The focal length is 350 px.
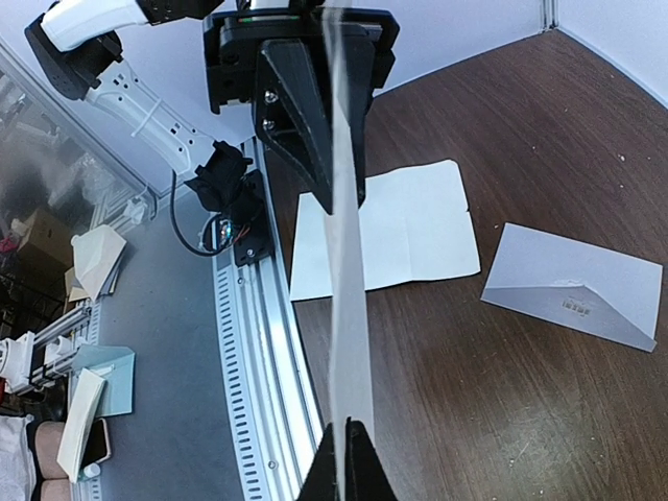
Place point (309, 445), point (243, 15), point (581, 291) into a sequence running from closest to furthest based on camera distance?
1. point (243, 15)
2. point (581, 291)
3. point (309, 445)

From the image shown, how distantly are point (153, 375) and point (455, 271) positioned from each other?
491mm

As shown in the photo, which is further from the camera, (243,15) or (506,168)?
(506,168)

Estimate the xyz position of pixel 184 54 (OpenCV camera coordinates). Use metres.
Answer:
(-0.279, -0.348, 0.530)

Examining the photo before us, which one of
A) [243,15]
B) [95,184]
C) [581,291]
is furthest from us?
[95,184]

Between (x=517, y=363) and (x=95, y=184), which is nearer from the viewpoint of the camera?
(x=517, y=363)

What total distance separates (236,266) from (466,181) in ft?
1.220

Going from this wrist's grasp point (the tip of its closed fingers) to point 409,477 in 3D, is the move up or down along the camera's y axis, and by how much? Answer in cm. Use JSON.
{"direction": "down", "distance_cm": 18.9}

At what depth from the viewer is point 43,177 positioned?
0.902m

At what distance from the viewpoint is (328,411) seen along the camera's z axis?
38.5cm

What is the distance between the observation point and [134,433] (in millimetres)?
463

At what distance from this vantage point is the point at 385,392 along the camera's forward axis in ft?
1.229

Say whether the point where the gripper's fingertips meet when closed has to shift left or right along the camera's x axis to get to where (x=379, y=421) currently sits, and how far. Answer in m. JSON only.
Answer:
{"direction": "right", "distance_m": 0.043}

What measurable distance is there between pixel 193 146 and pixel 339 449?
0.452 m

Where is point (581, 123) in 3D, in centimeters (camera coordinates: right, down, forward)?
(38.1, -19.5, 44.2)

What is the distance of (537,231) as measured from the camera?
1.304 ft

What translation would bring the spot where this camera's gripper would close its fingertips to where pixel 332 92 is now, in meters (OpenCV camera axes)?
(-0.005, -0.123, 0.054)

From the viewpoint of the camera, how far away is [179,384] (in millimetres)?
479

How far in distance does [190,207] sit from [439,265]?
0.508 metres

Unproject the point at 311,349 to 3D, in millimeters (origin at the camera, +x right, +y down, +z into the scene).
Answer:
(-35, 127, 435)

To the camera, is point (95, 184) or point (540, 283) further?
point (95, 184)

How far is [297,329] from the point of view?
458mm

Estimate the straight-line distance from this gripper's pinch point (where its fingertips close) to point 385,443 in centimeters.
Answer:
30.3

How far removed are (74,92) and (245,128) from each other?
15.82 inches

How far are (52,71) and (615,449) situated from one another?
29.62 inches

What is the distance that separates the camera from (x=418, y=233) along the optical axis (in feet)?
1.507

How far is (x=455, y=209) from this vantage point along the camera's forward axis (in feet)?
1.493
